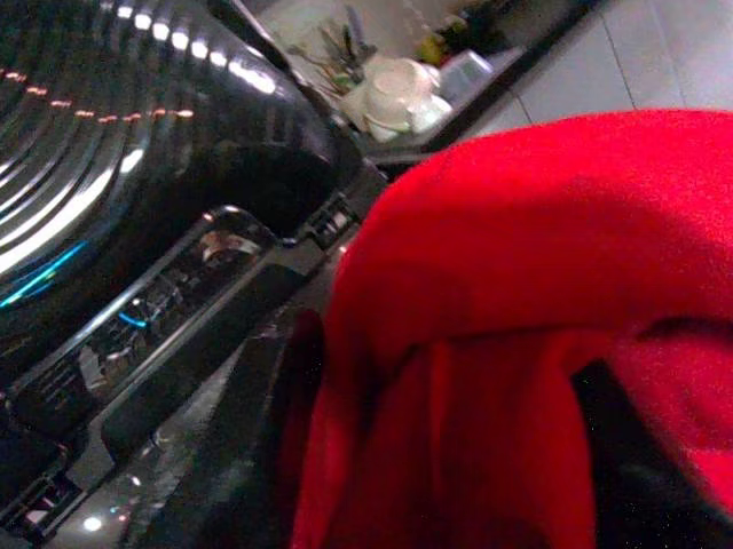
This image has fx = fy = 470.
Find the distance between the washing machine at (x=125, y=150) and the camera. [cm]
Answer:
38.7 centimeters
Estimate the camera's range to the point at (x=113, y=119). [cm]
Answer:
38.5 centimeters
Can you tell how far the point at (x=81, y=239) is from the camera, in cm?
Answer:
38.4 centimeters
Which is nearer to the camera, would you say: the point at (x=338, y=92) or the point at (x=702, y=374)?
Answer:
the point at (x=702, y=374)
